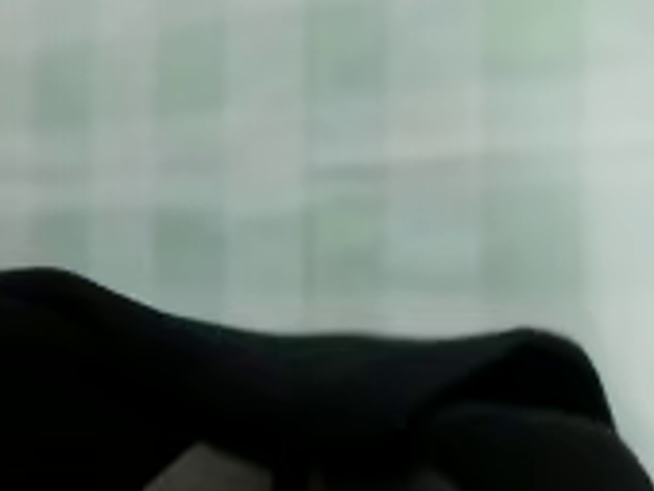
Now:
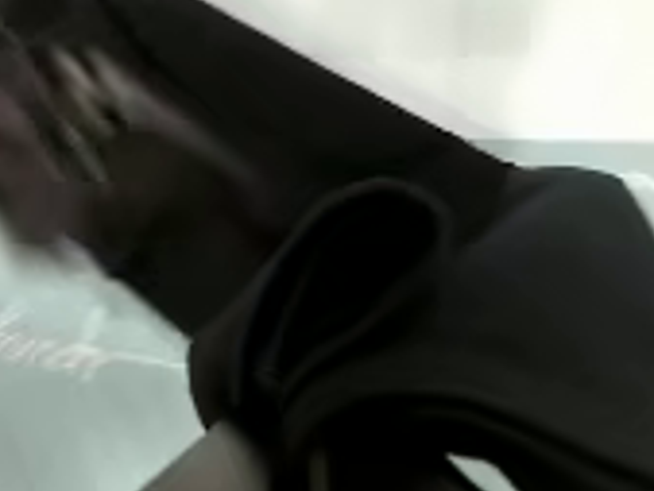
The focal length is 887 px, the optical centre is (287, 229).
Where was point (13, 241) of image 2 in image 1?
out of view
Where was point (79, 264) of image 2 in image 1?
out of view
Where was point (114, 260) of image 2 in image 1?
out of view
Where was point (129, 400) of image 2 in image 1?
out of view
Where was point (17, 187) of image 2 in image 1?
out of view
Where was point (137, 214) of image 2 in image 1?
out of view
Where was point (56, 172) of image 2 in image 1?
out of view
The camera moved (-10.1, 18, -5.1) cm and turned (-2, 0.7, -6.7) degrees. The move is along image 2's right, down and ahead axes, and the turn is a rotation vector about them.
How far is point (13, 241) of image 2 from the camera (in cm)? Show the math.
In image 1: out of view, so can't triangulate
Depth by eye ≈ 57.6 cm
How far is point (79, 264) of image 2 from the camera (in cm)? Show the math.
In image 1: out of view, so can't triangulate
Depth by eye ≈ 55.1 cm
